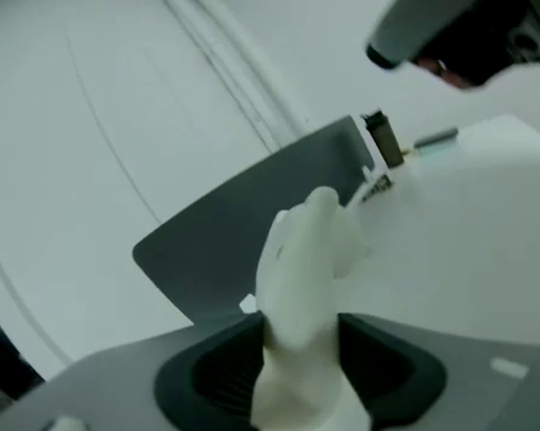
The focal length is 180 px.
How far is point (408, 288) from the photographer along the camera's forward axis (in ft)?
0.598

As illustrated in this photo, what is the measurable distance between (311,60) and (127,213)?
2.976 ft

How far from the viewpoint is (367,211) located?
42.9 centimetres

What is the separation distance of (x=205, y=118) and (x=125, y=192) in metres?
0.355

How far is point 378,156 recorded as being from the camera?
2.287ft

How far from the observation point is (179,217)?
0.957ft

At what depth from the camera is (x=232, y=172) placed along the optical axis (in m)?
0.619

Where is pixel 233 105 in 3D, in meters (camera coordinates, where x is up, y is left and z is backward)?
(0.430, 0.151, -0.670)

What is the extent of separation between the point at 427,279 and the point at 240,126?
2.362 ft

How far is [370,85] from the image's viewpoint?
23.89 inches

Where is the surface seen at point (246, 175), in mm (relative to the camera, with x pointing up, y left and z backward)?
(81, 48, -375)

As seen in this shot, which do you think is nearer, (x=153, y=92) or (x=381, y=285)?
(x=381, y=285)

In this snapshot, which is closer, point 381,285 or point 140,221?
point 381,285

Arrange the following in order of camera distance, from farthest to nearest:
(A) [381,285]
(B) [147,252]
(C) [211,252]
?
(C) [211,252] → (B) [147,252] → (A) [381,285]

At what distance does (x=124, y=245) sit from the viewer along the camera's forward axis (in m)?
0.409

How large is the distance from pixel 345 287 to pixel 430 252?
5.43 inches

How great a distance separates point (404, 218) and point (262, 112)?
59.3 centimetres

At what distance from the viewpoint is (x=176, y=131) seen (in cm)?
53.5

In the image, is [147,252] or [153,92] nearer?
[147,252]

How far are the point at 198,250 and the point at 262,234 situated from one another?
0.418ft

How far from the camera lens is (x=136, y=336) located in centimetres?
37.2

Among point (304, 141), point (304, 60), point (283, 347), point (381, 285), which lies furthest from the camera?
point (304, 60)

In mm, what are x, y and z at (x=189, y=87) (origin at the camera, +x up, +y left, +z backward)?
(460, 301, -578)
